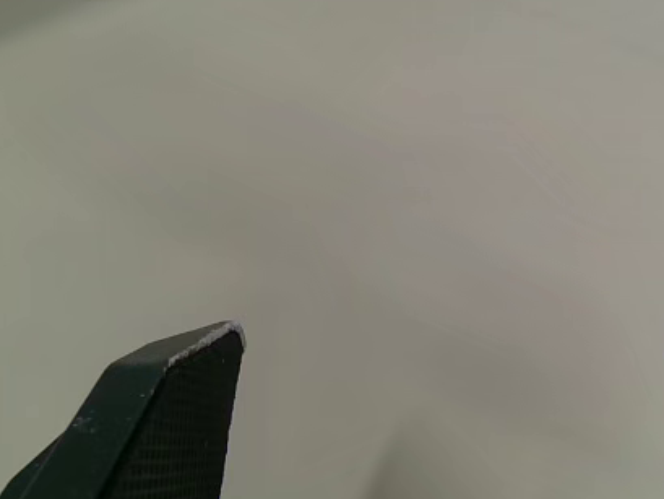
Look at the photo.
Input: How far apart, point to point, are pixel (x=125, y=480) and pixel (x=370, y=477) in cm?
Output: 7.9 cm.
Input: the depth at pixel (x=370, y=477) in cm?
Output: 13.2 cm.
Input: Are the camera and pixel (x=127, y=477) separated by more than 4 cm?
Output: Yes.
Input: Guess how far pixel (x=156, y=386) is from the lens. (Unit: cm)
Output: 7.2 cm.
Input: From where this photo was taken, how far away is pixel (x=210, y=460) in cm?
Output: 8.5 cm.
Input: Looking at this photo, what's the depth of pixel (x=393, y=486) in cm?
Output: 13.1 cm.
